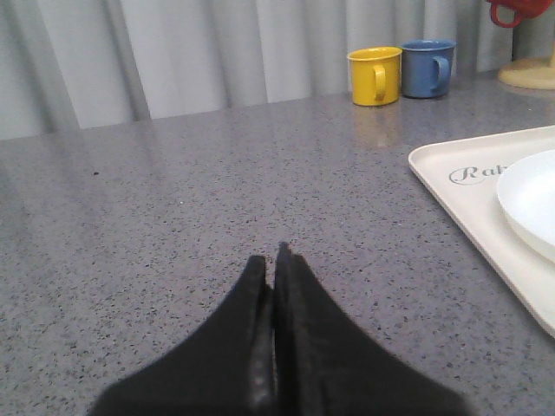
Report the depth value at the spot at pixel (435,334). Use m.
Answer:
0.232 m
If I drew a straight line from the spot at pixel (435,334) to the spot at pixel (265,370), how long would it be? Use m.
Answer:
0.187 m
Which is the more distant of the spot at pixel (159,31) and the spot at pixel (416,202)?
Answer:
the spot at pixel (159,31)
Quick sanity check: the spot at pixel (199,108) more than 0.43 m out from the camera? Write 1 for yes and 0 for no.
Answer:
1
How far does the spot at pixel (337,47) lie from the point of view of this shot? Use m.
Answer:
0.688 m
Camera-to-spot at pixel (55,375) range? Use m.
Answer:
0.242 m
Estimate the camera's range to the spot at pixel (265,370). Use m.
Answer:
0.073 m
